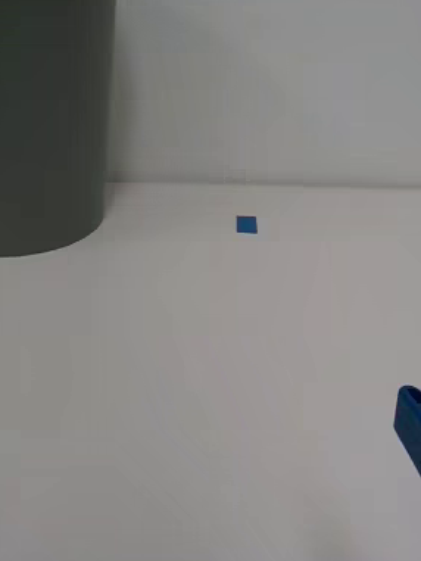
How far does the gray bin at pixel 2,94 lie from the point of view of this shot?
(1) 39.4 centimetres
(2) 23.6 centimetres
1
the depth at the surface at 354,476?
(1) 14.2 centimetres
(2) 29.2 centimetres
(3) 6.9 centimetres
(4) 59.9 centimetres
2
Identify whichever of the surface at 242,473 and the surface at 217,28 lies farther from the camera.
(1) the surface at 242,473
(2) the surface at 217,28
2
